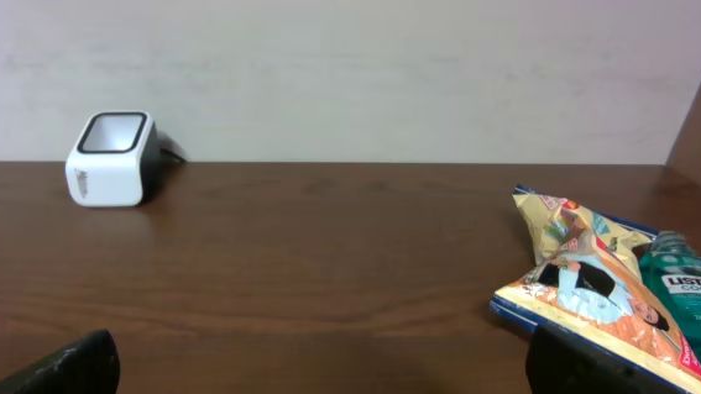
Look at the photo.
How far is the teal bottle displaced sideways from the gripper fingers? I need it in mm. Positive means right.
+312

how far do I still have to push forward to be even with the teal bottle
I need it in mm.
224

